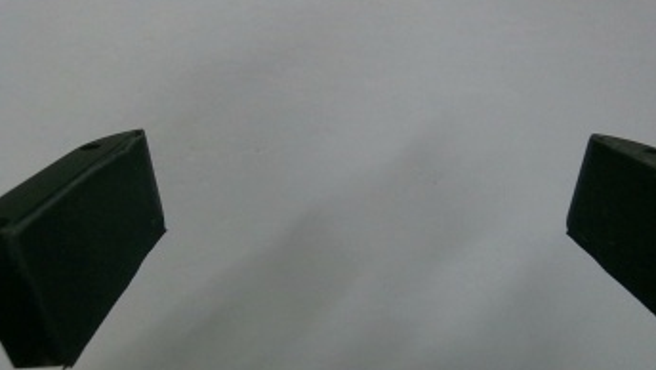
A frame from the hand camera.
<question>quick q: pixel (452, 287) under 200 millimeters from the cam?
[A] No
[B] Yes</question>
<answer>B</answer>
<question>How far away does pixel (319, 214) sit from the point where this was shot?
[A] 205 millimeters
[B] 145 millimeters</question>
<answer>B</answer>
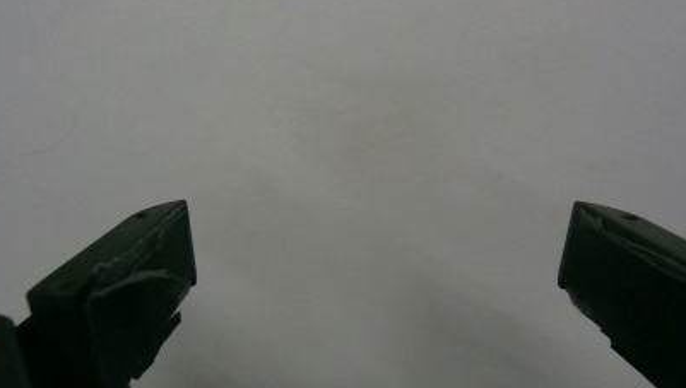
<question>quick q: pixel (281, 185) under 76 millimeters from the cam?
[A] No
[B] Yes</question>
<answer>A</answer>
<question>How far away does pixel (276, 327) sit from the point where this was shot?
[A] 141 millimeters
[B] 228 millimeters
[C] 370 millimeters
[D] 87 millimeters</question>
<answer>A</answer>
